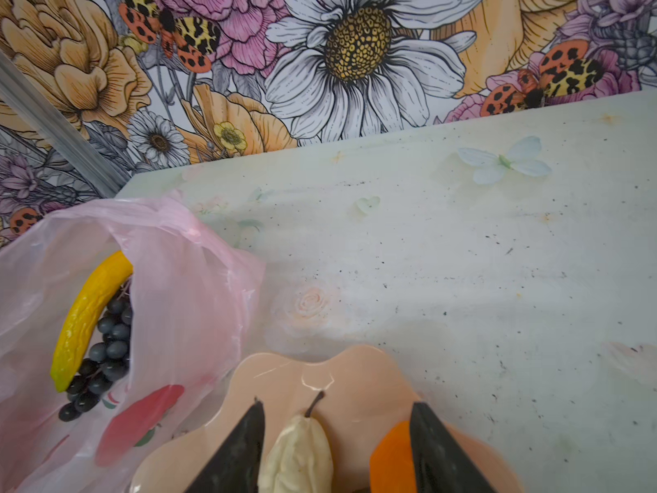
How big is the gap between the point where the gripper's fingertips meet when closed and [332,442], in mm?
137

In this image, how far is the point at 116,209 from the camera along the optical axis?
0.736 feet

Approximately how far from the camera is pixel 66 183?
608 millimetres

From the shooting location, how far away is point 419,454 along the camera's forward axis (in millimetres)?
80

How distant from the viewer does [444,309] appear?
0.265m

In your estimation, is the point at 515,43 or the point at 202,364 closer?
the point at 202,364

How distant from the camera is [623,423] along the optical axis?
18.0cm

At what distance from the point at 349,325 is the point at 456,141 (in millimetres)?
314

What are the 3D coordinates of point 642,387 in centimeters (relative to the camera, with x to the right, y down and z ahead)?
(22.9, 9.5, 18.8)

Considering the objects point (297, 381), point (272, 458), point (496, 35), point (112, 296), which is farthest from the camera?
point (496, 35)

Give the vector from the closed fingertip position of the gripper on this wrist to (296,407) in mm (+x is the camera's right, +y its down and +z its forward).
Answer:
(-29, 65, 122)

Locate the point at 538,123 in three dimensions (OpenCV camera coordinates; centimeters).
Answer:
(30.2, -16.5, 39.2)

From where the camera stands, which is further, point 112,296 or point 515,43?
point 515,43

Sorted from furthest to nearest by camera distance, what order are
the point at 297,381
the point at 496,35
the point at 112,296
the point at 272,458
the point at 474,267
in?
the point at 496,35 → the point at 112,296 → the point at 474,267 → the point at 297,381 → the point at 272,458

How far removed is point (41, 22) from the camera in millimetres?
469

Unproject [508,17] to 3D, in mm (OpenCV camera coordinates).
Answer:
(235, -277, 362)

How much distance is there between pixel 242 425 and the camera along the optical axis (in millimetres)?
80

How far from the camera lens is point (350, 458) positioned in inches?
7.74

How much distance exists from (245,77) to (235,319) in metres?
0.397

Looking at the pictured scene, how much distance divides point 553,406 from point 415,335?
0.363 feet

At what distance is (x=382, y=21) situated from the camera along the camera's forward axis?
38.9 centimetres

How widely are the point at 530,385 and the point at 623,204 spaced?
21.8 cm

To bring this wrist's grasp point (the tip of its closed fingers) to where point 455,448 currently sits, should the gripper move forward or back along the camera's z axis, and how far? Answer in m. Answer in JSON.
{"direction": "back", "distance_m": 0.024}

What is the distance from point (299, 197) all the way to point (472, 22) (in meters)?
0.323

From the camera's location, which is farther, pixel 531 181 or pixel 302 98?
pixel 302 98

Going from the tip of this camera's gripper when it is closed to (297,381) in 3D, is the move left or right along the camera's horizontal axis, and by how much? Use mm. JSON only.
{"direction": "left", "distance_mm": 29}

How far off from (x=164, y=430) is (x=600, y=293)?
37.4cm
